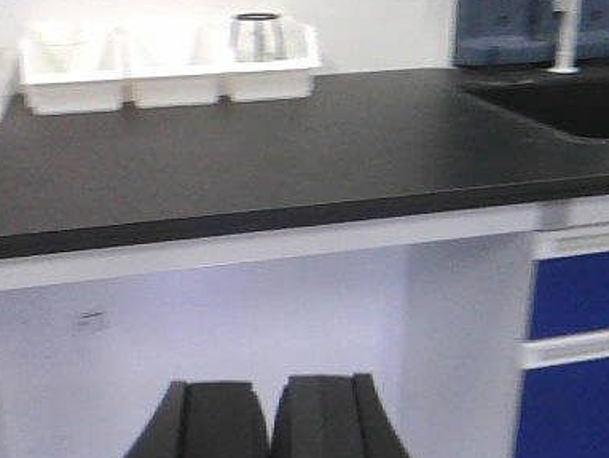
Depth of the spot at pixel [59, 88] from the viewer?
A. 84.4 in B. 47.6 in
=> B
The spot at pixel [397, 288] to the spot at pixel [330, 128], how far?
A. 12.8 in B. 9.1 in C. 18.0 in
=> A
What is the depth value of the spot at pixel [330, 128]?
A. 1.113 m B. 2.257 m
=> A
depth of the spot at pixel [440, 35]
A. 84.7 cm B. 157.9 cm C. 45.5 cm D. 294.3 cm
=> B
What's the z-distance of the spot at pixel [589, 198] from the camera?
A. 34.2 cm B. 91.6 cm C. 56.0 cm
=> B
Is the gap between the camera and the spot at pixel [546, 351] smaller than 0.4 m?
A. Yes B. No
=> B
